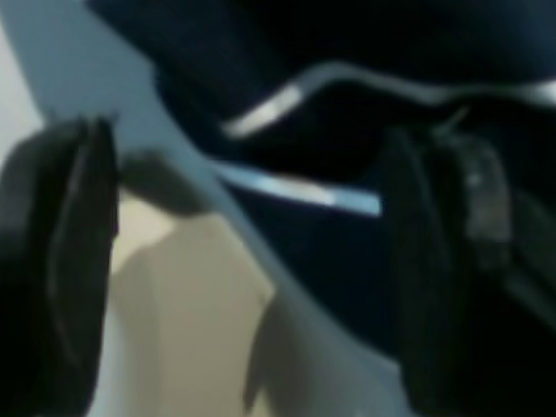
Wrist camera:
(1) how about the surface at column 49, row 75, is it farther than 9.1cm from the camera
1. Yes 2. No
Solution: 1
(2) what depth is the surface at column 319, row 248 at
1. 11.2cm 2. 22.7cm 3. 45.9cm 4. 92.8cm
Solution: 1
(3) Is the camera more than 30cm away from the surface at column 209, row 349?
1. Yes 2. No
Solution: 2
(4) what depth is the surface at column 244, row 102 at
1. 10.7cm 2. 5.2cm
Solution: 1
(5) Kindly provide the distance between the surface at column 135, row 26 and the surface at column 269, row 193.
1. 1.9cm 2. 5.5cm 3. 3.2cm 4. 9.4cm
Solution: 3
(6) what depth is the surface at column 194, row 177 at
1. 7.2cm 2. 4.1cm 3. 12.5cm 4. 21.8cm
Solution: 3
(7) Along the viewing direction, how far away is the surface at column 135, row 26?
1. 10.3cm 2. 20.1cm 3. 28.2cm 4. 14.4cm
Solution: 1
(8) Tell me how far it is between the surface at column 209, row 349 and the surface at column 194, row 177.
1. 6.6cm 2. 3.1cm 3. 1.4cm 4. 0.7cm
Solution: 2
